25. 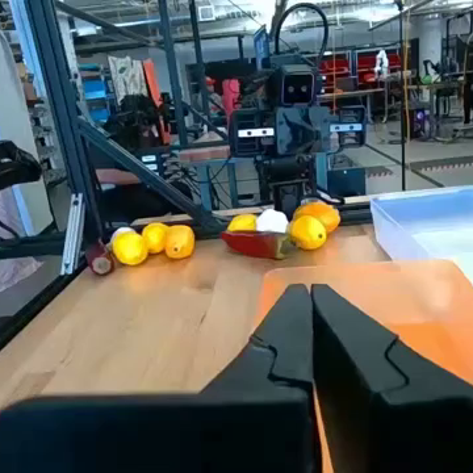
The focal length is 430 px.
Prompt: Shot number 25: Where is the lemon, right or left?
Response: Right

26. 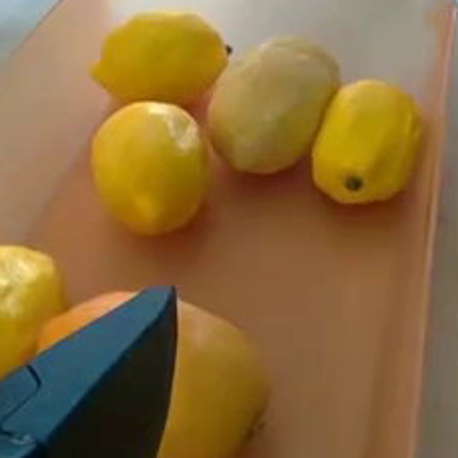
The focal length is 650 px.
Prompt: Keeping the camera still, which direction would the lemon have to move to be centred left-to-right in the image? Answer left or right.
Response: Right

